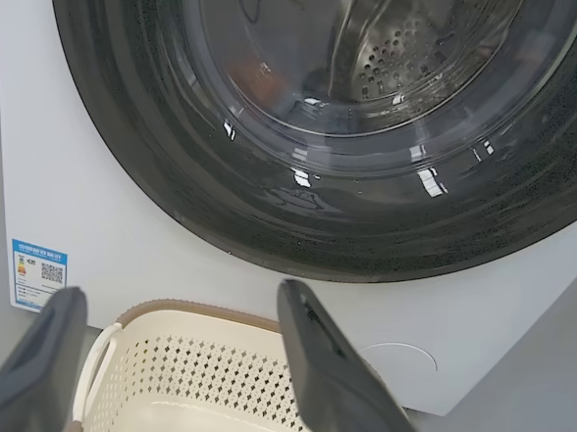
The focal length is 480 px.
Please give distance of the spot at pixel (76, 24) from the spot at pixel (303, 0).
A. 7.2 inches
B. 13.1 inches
A
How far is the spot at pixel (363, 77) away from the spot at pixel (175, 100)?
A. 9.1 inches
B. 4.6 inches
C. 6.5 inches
C
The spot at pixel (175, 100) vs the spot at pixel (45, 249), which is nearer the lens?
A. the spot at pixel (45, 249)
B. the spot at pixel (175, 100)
B
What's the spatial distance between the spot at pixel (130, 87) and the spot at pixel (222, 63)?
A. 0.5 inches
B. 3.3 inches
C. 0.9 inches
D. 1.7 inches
B
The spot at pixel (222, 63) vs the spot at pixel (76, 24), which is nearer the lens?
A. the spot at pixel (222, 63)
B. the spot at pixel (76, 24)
B
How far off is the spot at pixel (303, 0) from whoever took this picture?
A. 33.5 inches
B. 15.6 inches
B
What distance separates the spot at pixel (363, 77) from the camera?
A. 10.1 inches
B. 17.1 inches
B
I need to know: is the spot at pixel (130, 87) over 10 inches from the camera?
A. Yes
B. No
A
